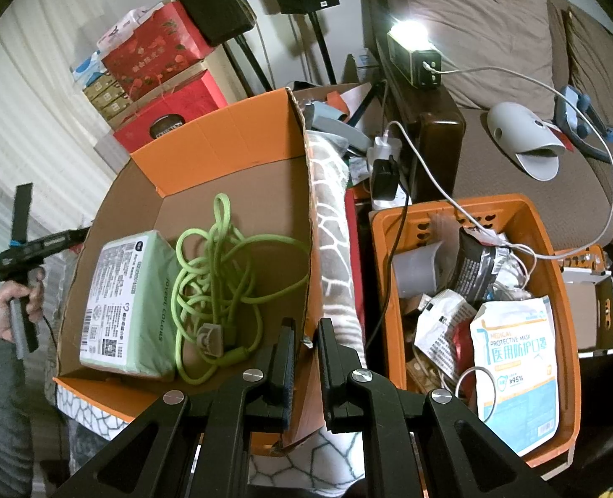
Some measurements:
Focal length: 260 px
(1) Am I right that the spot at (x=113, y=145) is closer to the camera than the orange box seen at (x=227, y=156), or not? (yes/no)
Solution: No
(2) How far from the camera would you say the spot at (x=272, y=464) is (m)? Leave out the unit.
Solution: 0.150
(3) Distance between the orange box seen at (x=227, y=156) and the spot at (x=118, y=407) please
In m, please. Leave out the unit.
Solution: 0.298
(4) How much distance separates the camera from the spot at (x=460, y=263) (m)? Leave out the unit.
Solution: 0.250
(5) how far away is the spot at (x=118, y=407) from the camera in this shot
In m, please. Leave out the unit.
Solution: 0.125
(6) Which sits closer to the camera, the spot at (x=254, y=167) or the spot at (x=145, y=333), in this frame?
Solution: spot at (x=145, y=333)
